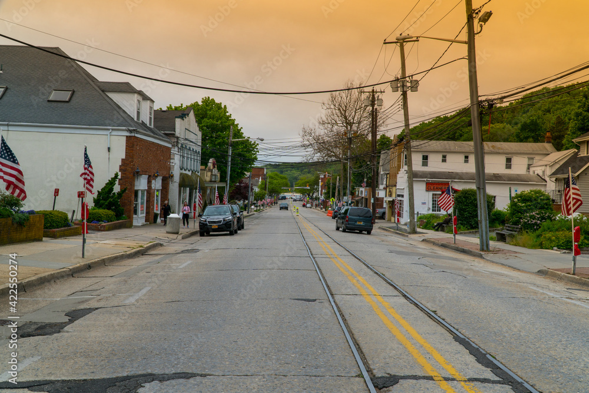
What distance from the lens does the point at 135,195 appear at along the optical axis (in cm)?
2950

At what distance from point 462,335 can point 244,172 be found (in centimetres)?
6343

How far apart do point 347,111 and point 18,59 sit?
34805 millimetres

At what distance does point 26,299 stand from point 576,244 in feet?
44.9

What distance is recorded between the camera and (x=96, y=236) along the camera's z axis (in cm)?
2081

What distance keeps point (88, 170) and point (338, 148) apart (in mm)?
45421

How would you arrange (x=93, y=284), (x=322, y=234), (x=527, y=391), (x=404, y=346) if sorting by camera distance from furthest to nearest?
1. (x=322, y=234)
2. (x=93, y=284)
3. (x=404, y=346)
4. (x=527, y=391)

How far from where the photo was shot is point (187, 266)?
13242 mm

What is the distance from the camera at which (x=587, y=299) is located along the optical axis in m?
10.2

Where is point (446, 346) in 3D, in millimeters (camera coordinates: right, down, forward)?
(1914, 1888, 6016)

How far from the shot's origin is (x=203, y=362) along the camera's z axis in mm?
5223

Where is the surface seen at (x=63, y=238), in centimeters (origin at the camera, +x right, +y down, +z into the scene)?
(-906, 167, 1880)

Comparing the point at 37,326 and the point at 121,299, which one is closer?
the point at 37,326

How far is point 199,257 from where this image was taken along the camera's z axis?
15.6 metres

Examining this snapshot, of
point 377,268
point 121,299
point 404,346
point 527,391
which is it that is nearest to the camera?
point 527,391

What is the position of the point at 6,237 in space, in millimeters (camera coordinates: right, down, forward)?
(-9115, 1287, 15156)

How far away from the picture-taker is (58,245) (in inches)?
640

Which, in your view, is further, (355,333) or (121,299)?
(121,299)

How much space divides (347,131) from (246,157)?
1514 centimetres

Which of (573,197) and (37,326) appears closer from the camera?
(37,326)

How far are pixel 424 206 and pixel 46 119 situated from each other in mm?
32829

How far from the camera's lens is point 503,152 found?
50.3 metres

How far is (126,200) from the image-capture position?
27.6m
